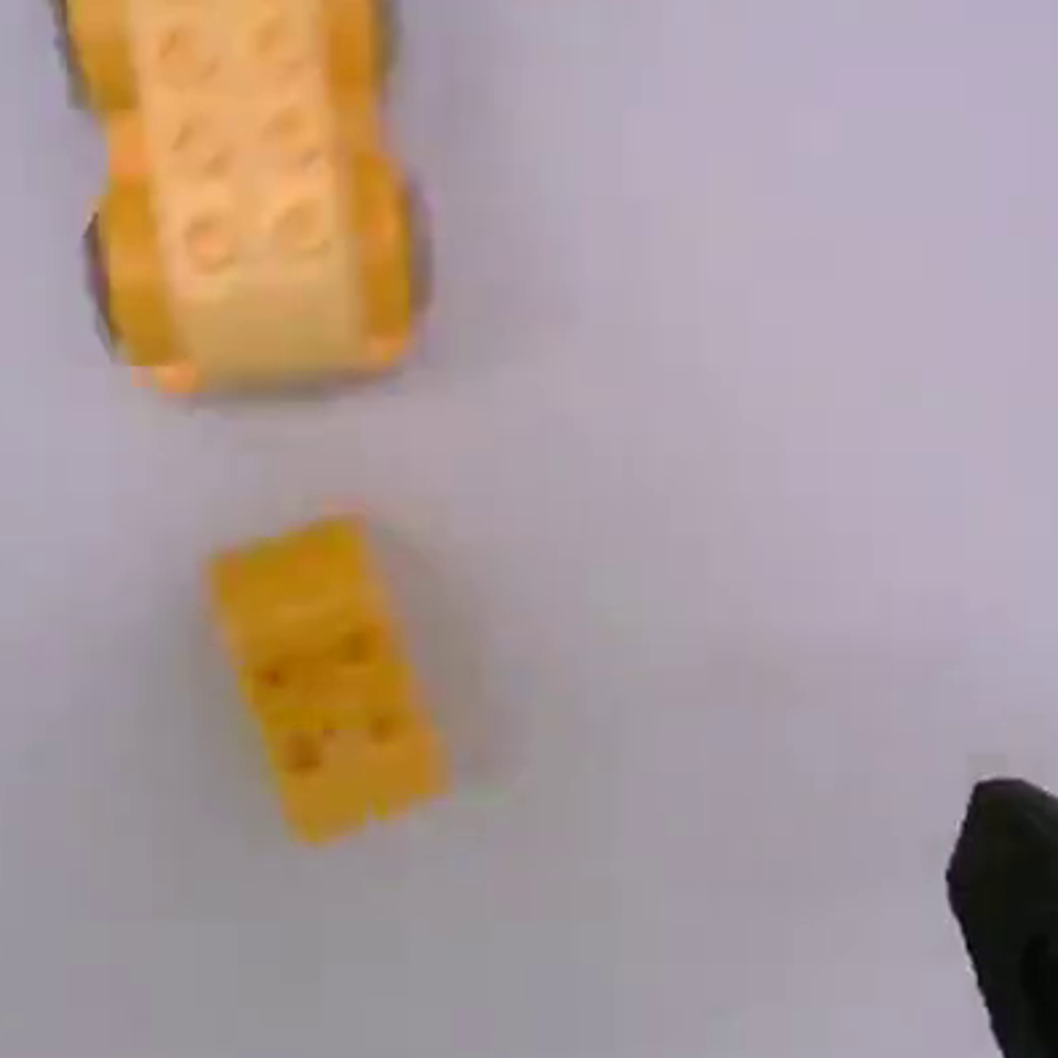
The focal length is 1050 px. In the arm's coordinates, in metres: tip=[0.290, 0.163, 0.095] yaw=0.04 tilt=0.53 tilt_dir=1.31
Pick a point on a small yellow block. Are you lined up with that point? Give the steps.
Small yellow block: pixel (324, 679)
Spot straight below the gripper: (369, 673)
Error right in the picture ≈ -0.009 m
Error up in the picture ≈ -0.001 m
Picture right, in the arm's axes = (cos(yaw), sin(yaw)) = (cos(0.04), sin(0.04)) = (0.999, 0.040)
Picture up, in the arm's axes = (-sin(yaw), cos(yaw)) = (-0.040, 0.999)
Move = error right × picture right + error up × picture up = -0.009 × (0.999, 0.040) + (-0.001) × (-0.040, 0.999) = (-0.009, -0.001) m
New position = tip + move = (0.290, 0.163) + (-0.009, -0.001) = (0.281, 0.162) m
Distance to move = √((-0.009)² + (-0.001)²) = 0.009 m
Lined up (within 0.02 m)? 0.009 < 0.02, so yes
